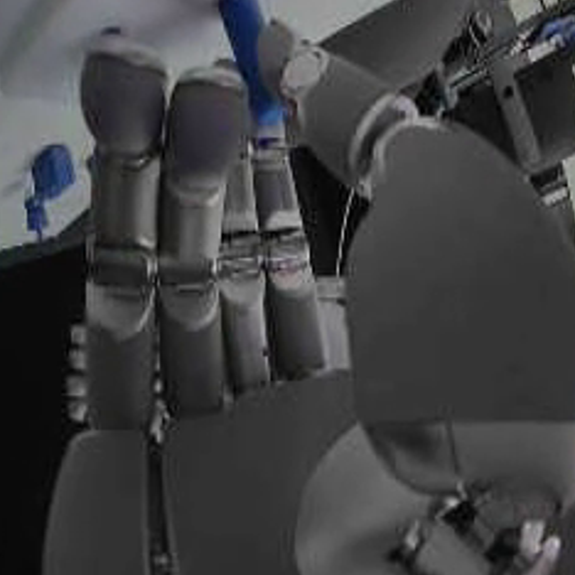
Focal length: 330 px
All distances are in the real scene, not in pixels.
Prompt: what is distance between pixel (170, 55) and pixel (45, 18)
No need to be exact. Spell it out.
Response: six centimetres

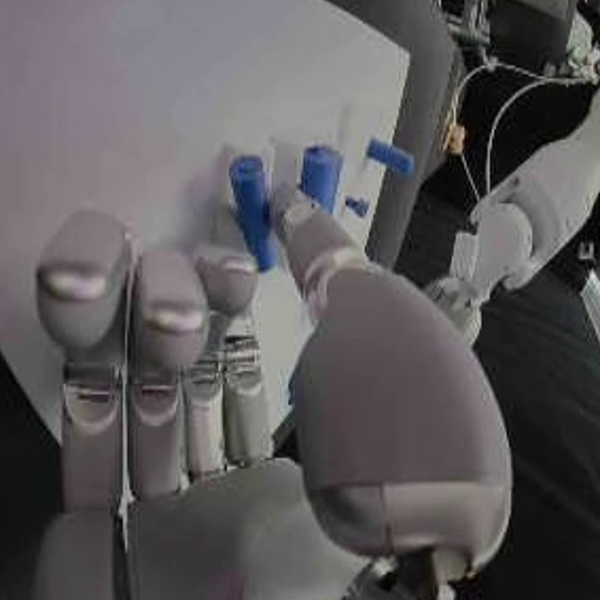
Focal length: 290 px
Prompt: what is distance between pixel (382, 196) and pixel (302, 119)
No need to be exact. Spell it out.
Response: twenty-seven centimetres

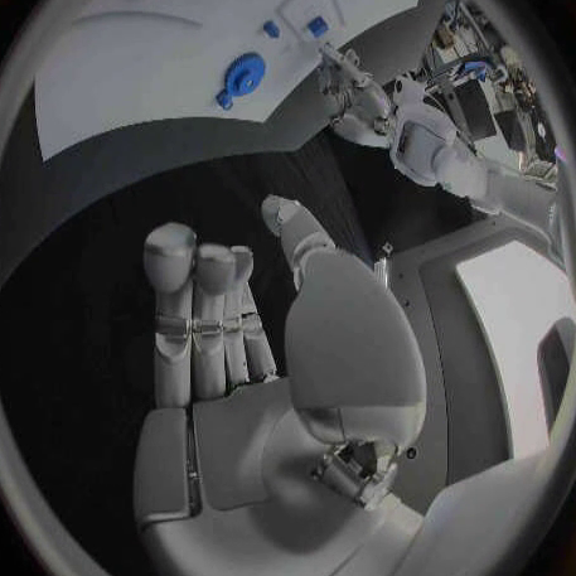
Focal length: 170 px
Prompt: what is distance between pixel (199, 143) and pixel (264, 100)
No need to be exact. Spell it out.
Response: fourteen centimetres

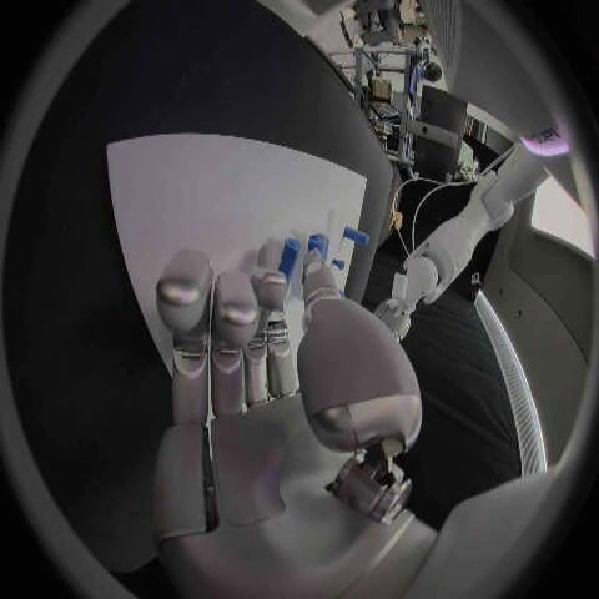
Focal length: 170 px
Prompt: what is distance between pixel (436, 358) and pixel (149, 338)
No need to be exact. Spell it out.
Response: one hundred seventy-six centimetres

